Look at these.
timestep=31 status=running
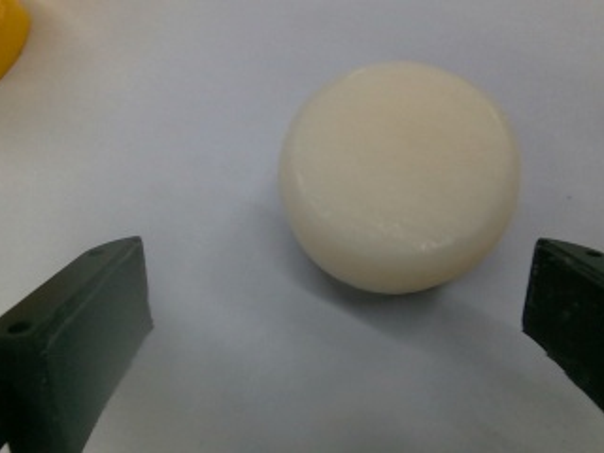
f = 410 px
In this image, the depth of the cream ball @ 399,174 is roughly 10.4 centimeters.
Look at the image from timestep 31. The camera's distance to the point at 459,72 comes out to 15.6 centimeters.
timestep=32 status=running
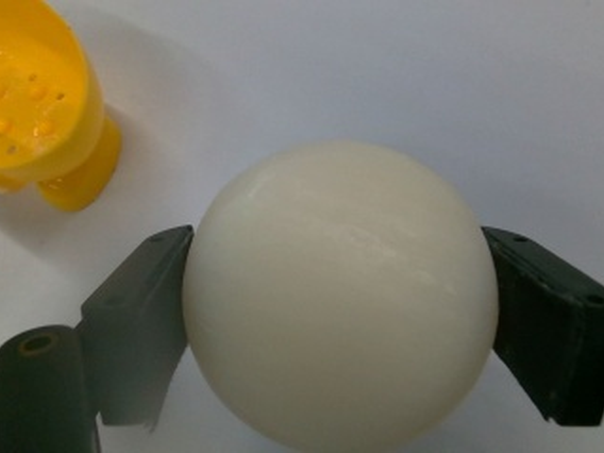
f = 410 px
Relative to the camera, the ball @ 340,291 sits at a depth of 6.9 centimeters.
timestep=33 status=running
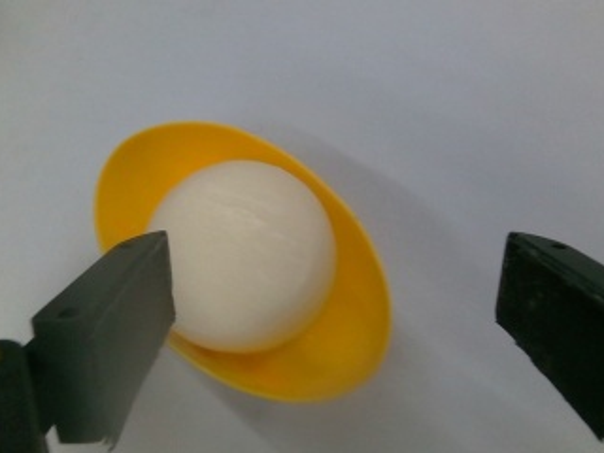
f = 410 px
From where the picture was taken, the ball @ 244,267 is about 14.5 centimeters away.
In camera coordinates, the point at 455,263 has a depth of 18.3 centimeters.
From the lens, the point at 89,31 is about 27.9 centimeters away.
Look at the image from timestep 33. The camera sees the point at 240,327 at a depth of 14.5 centimeters.
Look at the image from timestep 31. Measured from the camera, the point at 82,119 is 16.6 centimeters away.
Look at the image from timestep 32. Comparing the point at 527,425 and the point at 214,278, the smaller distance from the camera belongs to the point at 214,278.
